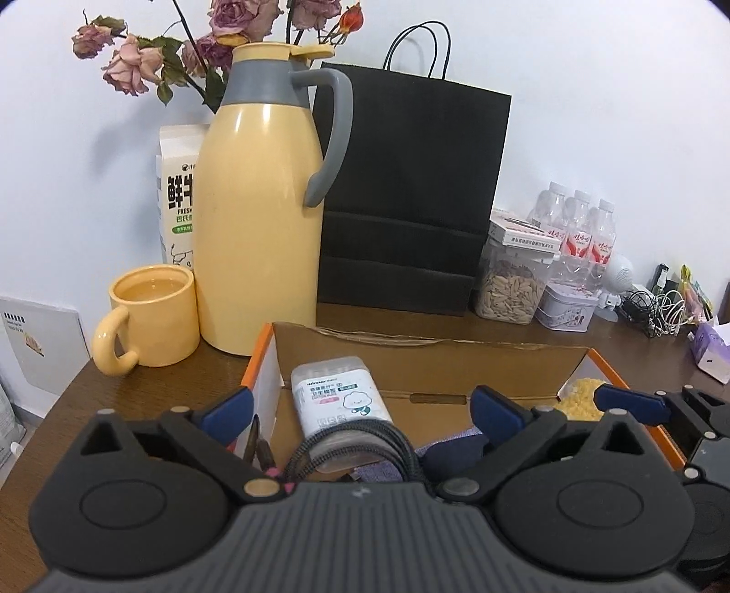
- Please tell me the depth of the surface at (541, 305) as seen from the camera. Report lengths in centimetres.
= 50.7
- Give me the depth of the surface at (605, 386). Report lengths in centimetres.
= 17.9
- Please report the distance between the lens and the surface at (384, 450). Report lengths in centimetres.
= 21.3
- Tell which is farther away: the surface at (648, 232) or the surface at (187, 107).
= surface at (648, 232)
- Give the range difference of the surface at (565, 294) relative to the surface at (206, 389). Report lengths in centimetres.
= 18.3
- Roughly how far is the surface at (206, 389) from the surface at (384, 450) in the actual scene in centimetres?
= 17.9
- Quick check: how far is the surface at (187, 107) from the surface at (541, 305) in centimetres?
= 67.5
